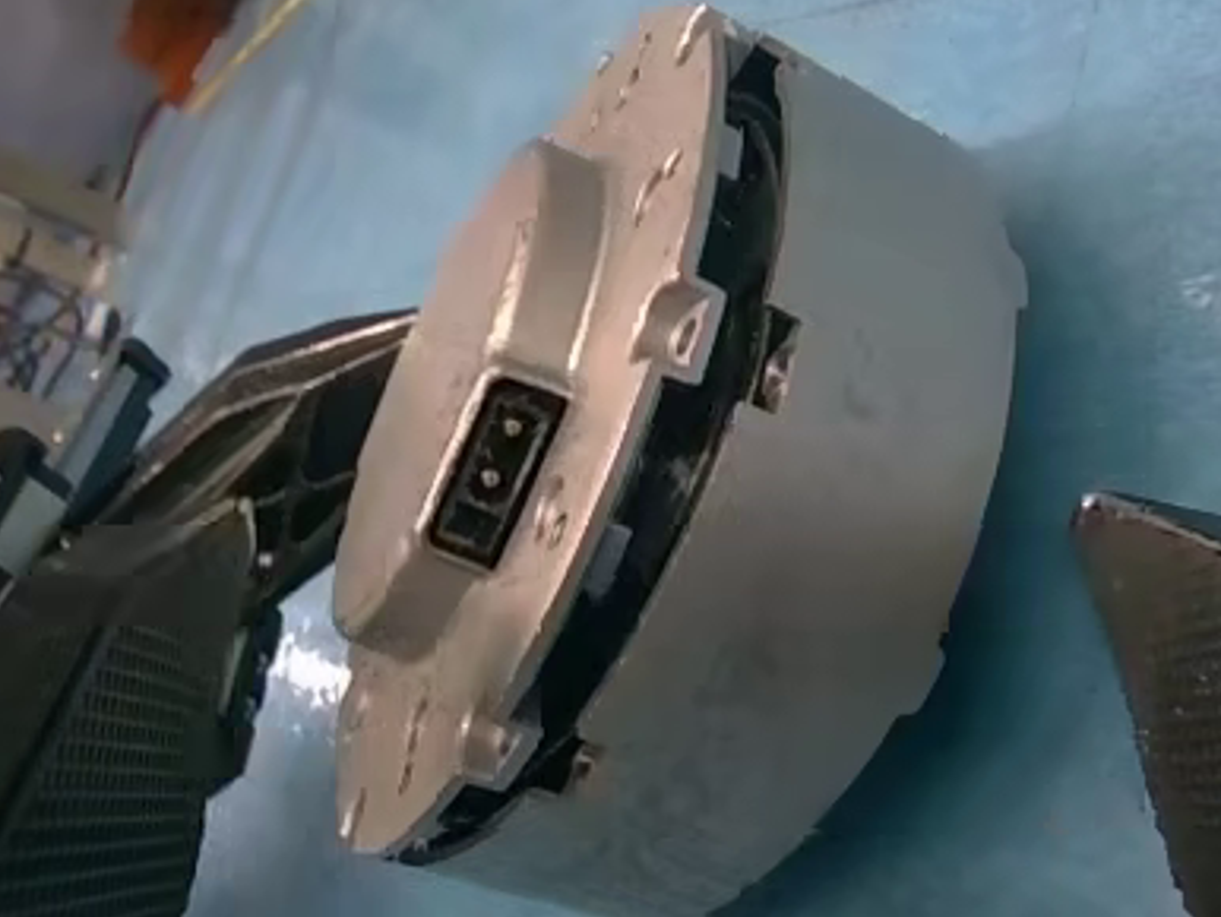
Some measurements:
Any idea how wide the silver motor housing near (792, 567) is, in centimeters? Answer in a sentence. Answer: Side to side, the width of the silver motor housing near (792, 567) is about 6.4cm.
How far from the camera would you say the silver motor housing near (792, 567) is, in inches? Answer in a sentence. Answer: The camera sees the silver motor housing near (792, 567) at a depth of 4.1in.
